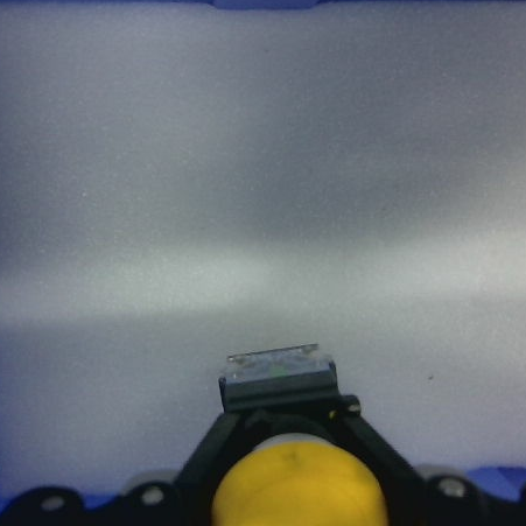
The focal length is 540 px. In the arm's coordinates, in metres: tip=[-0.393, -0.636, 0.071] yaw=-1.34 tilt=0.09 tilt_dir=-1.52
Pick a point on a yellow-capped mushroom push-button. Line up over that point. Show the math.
Yellow-capped mushroom push-button: at (297, 493)
Going straight down, the gripper lands at: (269, 387)
Gap right in the image ≈ -0.005 m (measured parallel to the ground, though from here the point appears right of the landing spot)
Gap up in the image ≈ 0.011 m (measured parallel to the ground, though from here the point appears below the landing spot)
Image right, in the arm's axes = (cos(yaw), sin(yaw)) = (cos(-1.34), sin(-1.34)) = (0.229, -0.973)
Image up, in the arm's axes = (-sin(yaw), cos(yaw)) = (0.973, 0.229)
Move = gap right × image right + gap up × image up = -0.005 × (0.229, -0.973) + 0.011 × (0.973, 0.229) = (0.010, 0.007) m
Goal = tip + move = (-0.393, -0.636) + (0.010, 0.007) = (-0.383, -0.629) m
Length of the move = √(0.010² + 0.007²) = 0.012 m
Lined up before the move (within 0.02 m)? 0.012 < 0.02, so yes
